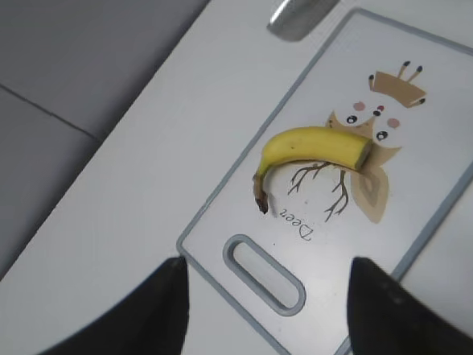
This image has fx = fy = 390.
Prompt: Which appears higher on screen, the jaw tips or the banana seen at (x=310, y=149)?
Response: In the image, the banana seen at (x=310, y=149) appears higher than the jaw tips.

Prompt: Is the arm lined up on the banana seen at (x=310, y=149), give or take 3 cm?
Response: Nope.

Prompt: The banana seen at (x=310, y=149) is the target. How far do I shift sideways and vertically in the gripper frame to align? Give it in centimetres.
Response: You'd move 5.0 cm to the right and 4.2 cm down.

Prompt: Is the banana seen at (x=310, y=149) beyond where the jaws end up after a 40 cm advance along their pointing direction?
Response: Nope.

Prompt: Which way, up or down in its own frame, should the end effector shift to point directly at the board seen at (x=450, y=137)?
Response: To aim directly at the board seen at (x=450, y=137), the end effector must shift, in its own frame, down.

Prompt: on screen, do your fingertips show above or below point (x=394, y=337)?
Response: In the frame, the fingertips are above point (x=394, y=337).

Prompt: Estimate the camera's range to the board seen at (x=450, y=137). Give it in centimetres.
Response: 39.1 cm from the camera.

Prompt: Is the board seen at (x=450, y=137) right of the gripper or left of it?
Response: The board seen at (x=450, y=137)? right.

